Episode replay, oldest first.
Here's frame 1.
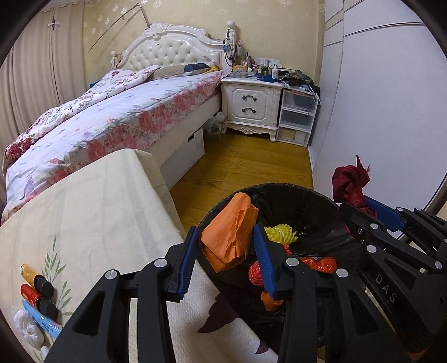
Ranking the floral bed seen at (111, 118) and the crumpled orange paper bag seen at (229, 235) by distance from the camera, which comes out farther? floral bed
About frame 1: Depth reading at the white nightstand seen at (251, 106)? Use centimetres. 137.0
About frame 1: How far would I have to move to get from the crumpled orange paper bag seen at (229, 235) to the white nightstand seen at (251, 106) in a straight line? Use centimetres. 147.9
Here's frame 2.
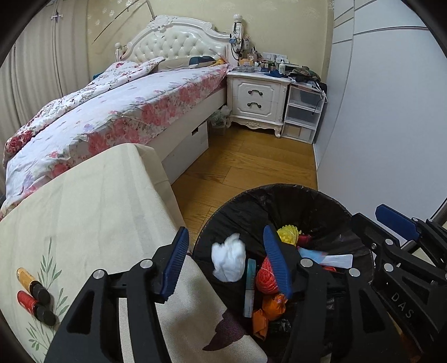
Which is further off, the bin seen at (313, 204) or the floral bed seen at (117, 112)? floral bed
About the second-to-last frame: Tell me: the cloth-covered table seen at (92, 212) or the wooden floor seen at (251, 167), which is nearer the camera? cloth-covered table
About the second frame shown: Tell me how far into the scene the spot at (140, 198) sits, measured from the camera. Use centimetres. 17.1
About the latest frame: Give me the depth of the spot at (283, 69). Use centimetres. 118.7
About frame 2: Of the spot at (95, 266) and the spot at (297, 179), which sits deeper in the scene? spot at (297, 179)
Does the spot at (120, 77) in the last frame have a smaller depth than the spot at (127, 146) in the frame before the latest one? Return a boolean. false
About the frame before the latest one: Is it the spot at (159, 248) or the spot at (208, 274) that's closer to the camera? spot at (159, 248)
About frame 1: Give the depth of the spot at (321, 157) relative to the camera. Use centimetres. 101.9
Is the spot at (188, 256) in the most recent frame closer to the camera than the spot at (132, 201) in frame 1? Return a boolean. true
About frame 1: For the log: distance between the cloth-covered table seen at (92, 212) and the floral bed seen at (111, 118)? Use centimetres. 55.2
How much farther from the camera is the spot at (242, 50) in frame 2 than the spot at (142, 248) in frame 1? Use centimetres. 116.8
